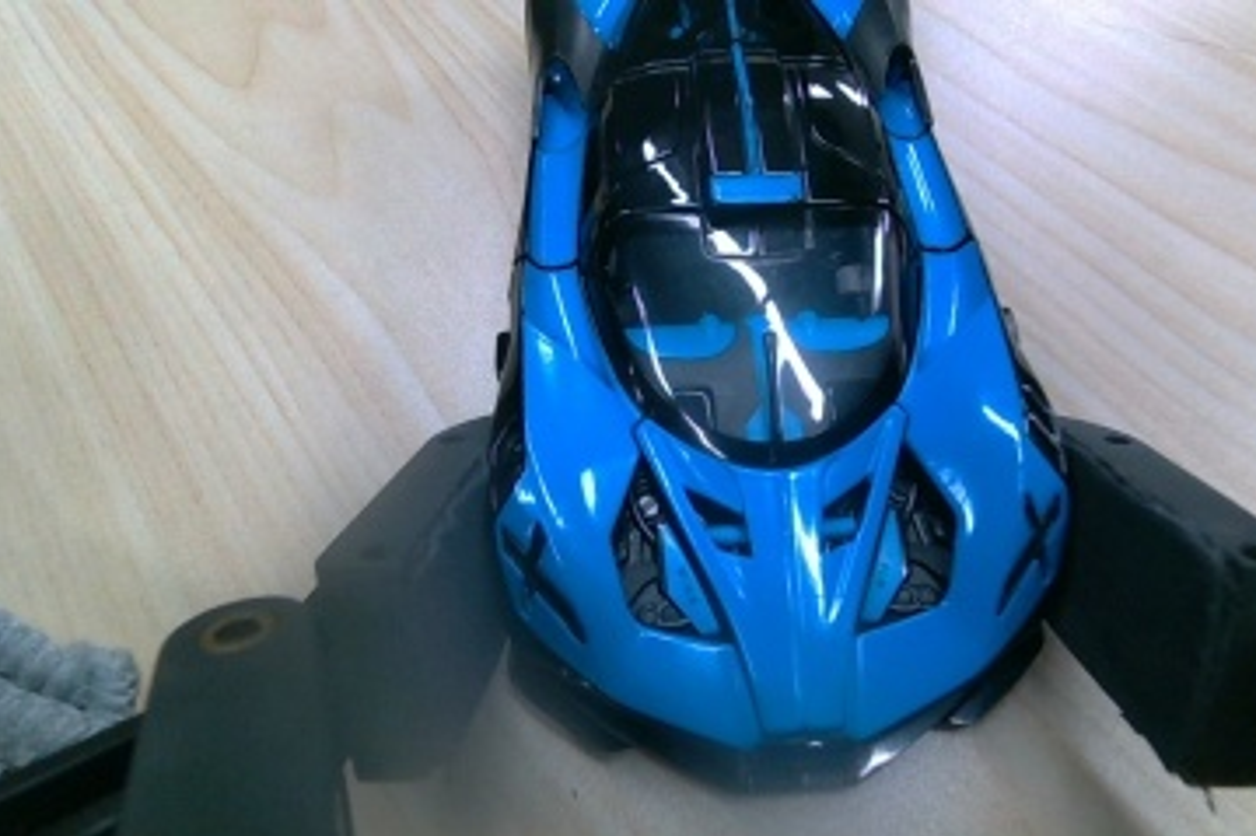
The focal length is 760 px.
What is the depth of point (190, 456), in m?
0.114
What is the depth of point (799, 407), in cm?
7.8
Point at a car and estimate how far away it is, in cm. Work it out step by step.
Position in the image: (781, 505)
Opposite edges: (502, 393), (1040, 393)
Size in the image = 1040 − 502 = 538 px
Real size ≈ 5.7 cm
Depth = focal length × real size ÷ size in the image = 760 × 5.7 ÷ 538 = 8.1 cm
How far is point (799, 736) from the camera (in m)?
0.068
